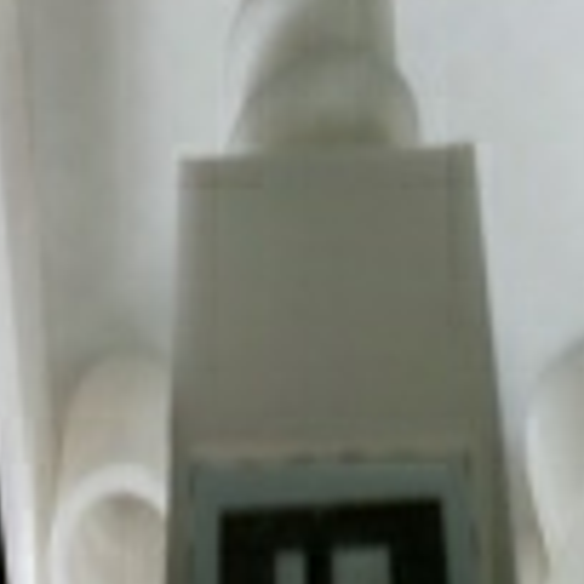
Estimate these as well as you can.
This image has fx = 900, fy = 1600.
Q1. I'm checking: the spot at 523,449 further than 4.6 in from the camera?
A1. yes

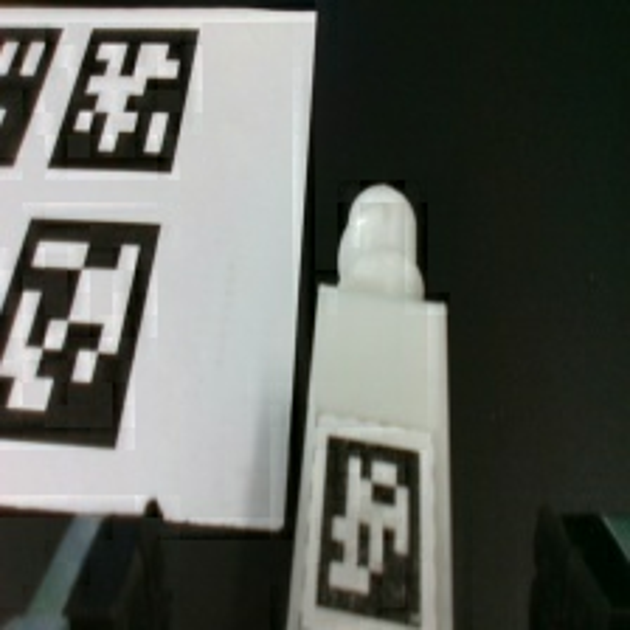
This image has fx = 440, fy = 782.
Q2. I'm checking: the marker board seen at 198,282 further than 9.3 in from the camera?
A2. no

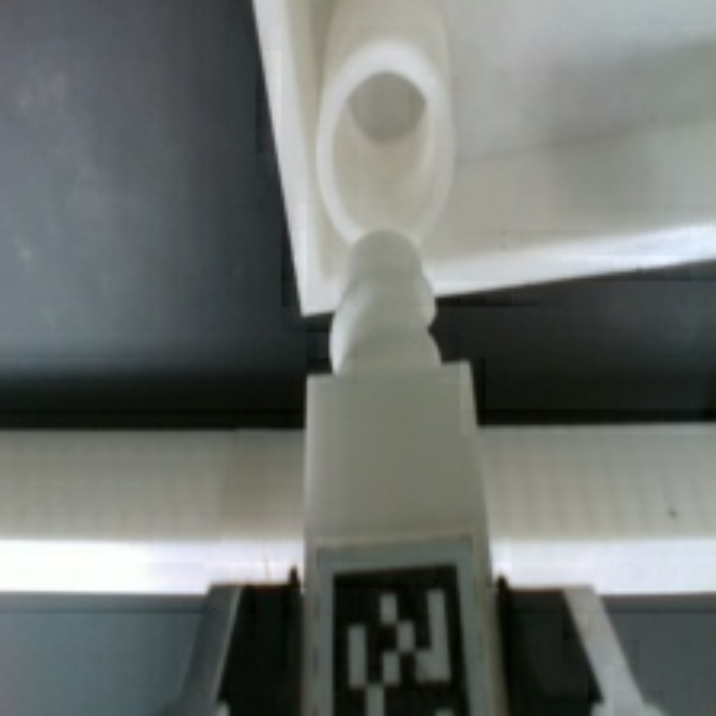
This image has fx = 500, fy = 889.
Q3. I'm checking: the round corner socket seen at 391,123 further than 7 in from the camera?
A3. no

